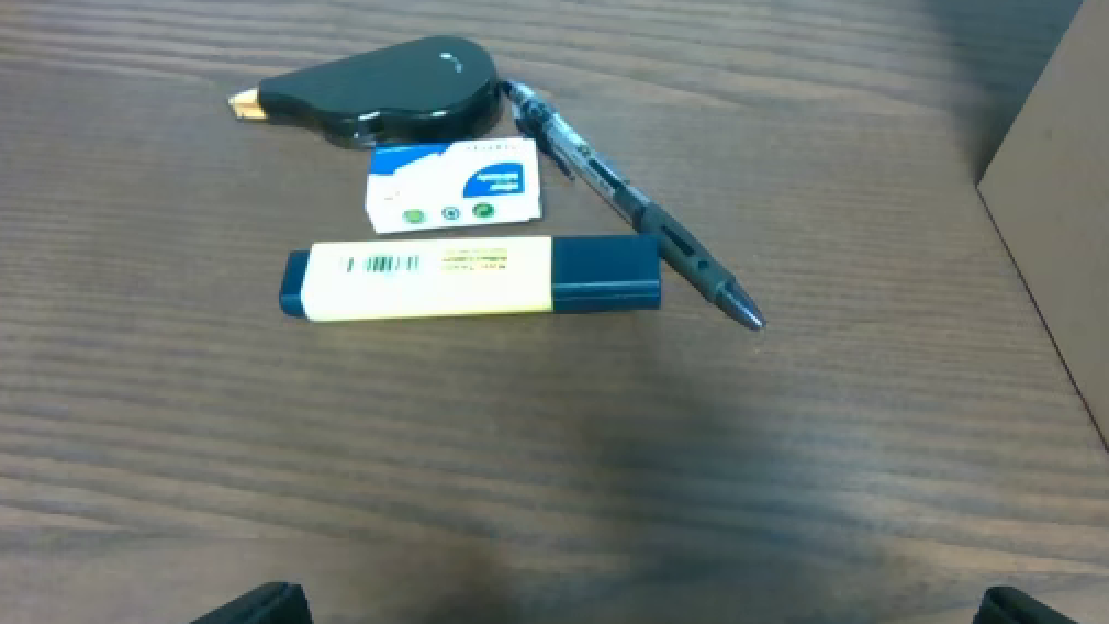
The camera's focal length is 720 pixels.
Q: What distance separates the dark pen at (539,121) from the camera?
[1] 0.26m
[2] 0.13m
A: 1
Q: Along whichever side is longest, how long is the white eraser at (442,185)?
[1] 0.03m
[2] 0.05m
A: 2
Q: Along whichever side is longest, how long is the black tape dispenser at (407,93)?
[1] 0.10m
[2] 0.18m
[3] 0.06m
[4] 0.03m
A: 1
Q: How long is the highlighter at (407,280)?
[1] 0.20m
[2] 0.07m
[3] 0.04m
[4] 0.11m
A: 4
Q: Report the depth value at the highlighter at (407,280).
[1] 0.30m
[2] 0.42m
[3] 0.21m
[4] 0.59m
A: 3
